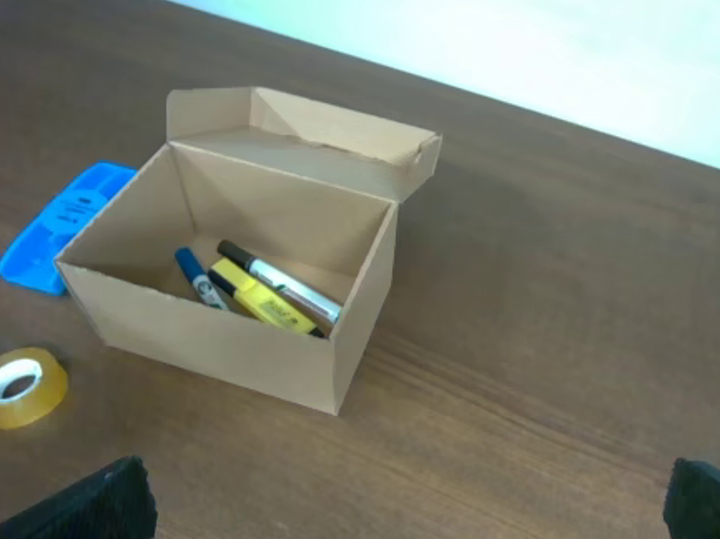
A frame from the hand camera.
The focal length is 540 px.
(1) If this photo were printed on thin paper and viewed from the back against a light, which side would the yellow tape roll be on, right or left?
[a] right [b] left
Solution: a
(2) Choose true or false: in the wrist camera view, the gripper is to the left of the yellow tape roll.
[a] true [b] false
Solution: b
